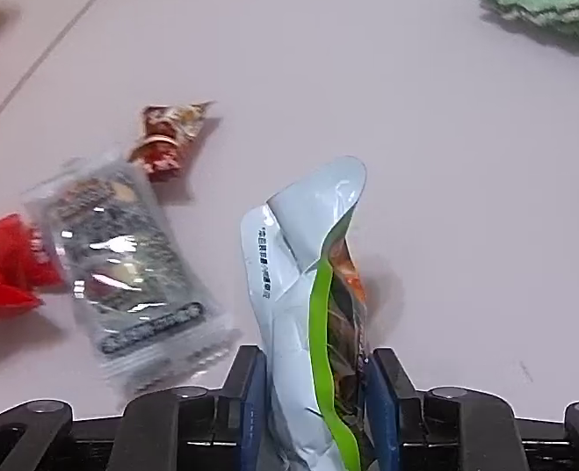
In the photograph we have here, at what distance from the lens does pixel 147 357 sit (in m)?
0.20

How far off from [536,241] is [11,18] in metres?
0.35

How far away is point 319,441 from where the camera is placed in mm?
121

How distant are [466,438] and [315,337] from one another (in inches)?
2.27

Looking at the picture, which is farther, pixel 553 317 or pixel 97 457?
pixel 553 317

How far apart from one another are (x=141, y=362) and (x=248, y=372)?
9.0cm

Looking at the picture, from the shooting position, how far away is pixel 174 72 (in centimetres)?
31.2

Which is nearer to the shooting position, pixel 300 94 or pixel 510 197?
pixel 510 197

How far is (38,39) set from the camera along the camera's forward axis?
0.36 meters

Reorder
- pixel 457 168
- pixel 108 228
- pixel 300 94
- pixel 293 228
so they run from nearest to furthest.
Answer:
pixel 293 228
pixel 108 228
pixel 457 168
pixel 300 94

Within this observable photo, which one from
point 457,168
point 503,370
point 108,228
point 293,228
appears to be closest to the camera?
point 293,228

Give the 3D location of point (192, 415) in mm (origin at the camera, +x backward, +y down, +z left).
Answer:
(-96, 27, 15)

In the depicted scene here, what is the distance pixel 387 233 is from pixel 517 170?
57mm

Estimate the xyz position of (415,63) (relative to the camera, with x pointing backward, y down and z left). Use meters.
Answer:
(-0.281, -0.076, -0.056)

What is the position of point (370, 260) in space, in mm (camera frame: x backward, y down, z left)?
(-226, 9, -28)

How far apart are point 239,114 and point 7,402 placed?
154mm

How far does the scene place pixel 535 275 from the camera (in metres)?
0.21

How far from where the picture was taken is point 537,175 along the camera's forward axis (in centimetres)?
23.3

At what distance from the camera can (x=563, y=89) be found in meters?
0.26

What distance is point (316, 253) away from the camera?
15.2 cm

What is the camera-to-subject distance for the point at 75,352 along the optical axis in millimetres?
226

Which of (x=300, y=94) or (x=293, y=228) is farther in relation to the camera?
(x=300, y=94)
